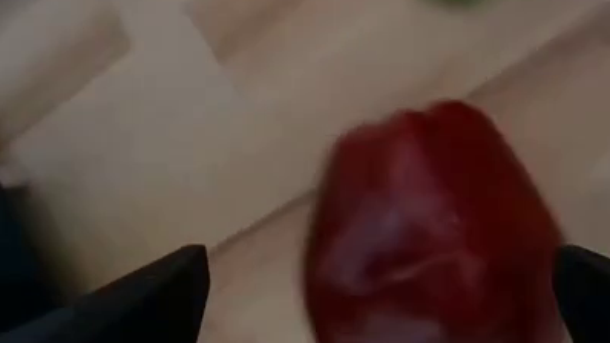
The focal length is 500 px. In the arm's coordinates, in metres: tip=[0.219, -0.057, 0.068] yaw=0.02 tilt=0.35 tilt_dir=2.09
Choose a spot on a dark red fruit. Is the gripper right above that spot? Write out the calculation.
Dark red fruit: at (432, 271)
Spot straight below the gripper: (392, 264)
Offset right in the picture ≈ 0.009 m
Offset up in the picture ≈ -0.001 m
Picture right, in the arm's axes = (cos(yaw), sin(yaw)) = (cos(0.02), sin(0.02)) = (1.000, 0.020)
Picture up, in the arm's axes = (-sin(yaw), cos(yaw)) = (-0.020, 1.000)
Move = offset right × picture right + offset up × picture up = 0.009 × (1.000, 0.020) + (-0.001) × (-0.020, 1.000) = (0.009, -0.001) m
Goal = tip + move = (0.219, -0.057) + (0.009, -0.001) = (0.228, -0.058) m
Length of the move = √(0.009² + (-0.001)²) = 0.009 m
Lined up (within 0.02 m)? 0.009 < 0.02, so yes
